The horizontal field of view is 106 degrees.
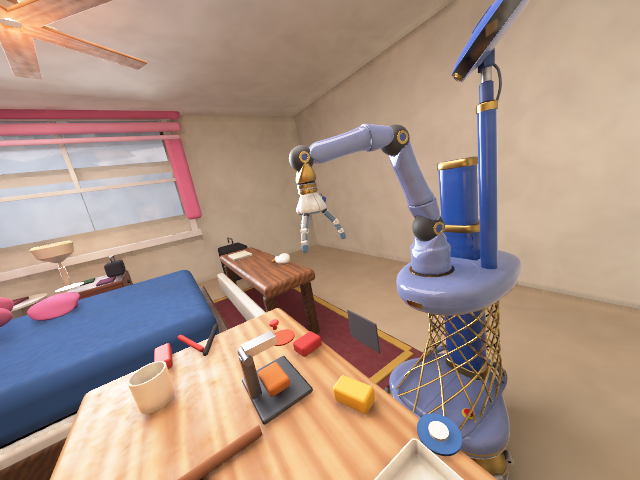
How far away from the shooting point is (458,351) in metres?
1.14

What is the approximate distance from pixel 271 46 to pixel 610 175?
293.7cm

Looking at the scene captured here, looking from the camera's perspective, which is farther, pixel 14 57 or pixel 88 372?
pixel 14 57

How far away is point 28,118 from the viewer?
9.076 feet

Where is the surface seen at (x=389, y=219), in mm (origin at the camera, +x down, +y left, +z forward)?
(-288, -976, 3398)

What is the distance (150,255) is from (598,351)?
475.0 centimetres

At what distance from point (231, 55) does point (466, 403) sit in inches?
126.07

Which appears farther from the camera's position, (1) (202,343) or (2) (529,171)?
(2) (529,171)

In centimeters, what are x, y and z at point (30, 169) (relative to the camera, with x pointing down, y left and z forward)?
(-82.5, 338.9, 283.3)

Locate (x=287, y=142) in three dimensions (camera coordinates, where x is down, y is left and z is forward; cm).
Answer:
(-187.7, 62.6, 465.8)

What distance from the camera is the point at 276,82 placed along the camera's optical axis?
10.265 feet

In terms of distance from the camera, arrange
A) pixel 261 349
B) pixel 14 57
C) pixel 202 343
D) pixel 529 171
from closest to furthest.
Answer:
pixel 261 349 < pixel 202 343 < pixel 14 57 < pixel 529 171

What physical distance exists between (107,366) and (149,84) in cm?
282.6

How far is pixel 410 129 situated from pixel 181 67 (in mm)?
2503

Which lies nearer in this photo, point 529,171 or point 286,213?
point 529,171

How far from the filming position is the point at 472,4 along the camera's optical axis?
2.04m

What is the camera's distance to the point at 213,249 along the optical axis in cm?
410.2

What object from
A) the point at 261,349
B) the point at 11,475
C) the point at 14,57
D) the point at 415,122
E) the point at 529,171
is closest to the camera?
the point at 261,349

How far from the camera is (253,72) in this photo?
9.103ft

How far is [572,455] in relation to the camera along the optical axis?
987 mm

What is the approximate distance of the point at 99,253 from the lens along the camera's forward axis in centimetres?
321.8

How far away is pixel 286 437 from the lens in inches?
20.63

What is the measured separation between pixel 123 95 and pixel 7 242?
2.16 metres
